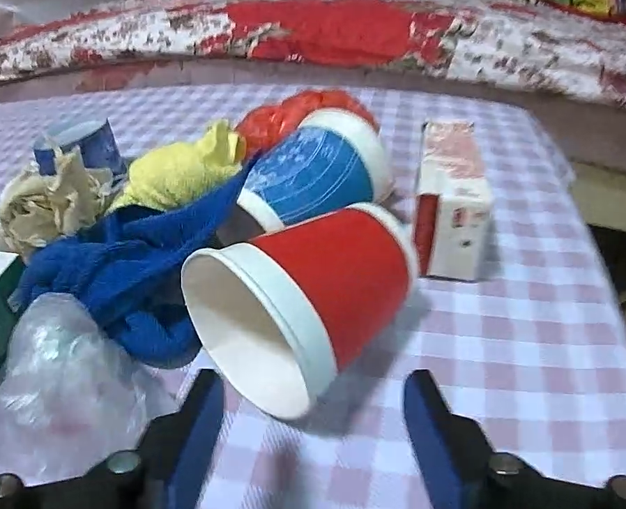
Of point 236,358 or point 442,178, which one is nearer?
point 236,358

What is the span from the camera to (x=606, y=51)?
0.436 m

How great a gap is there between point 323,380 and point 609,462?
0.417ft

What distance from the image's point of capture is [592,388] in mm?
159

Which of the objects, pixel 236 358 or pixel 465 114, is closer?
pixel 236 358

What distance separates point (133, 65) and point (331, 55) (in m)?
0.293

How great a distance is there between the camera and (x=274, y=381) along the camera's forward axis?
0.174m

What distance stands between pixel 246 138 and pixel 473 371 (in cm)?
21.9

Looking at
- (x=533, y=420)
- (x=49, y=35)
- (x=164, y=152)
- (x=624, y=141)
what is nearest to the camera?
(x=533, y=420)

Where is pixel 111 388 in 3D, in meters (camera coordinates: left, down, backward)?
(0.071, 0.047, -0.134)

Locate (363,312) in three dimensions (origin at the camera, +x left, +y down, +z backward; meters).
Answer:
(-0.018, 0.021, -0.152)

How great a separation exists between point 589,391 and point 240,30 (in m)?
0.551

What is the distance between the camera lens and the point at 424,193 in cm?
19.4

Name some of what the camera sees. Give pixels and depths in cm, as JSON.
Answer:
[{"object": "red floral quilt", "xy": [376, 32], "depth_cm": 47.3}, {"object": "pink-and-white checked tablecloth", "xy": [482, 346], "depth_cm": 18.6}]

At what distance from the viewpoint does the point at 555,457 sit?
5.40 inches

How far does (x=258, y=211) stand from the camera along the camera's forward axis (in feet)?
0.644

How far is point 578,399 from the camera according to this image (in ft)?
0.511

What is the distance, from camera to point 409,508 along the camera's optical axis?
130mm
